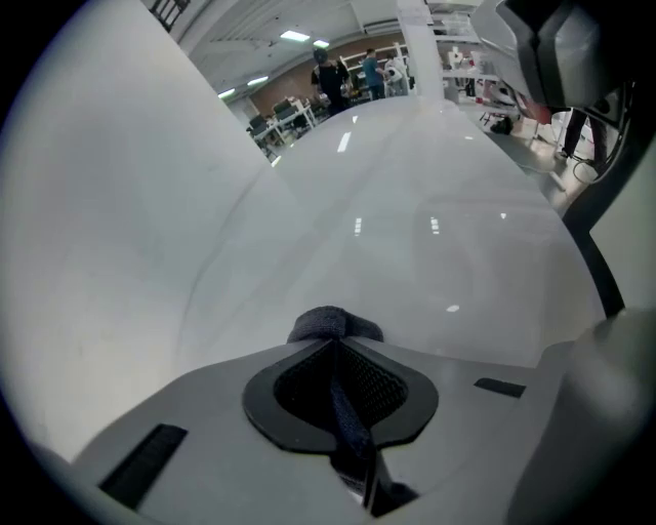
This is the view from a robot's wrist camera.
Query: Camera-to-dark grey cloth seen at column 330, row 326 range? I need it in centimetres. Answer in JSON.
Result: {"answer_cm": 10.2}
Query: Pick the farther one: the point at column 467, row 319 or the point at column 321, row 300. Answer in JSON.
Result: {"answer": "point at column 321, row 300"}
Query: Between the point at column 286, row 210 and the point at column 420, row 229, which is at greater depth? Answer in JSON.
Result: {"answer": "point at column 286, row 210"}
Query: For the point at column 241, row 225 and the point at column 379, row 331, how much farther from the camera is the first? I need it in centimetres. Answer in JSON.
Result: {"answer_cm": 15.8}
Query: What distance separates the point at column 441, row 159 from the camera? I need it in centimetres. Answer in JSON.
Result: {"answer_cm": 16.4}
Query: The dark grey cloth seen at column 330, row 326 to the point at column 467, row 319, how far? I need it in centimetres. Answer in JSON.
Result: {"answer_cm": 9.9}
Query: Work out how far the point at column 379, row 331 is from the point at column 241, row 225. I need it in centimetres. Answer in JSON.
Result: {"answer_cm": 29.3}
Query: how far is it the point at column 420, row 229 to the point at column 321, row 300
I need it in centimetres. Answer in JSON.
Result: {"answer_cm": 11.3}
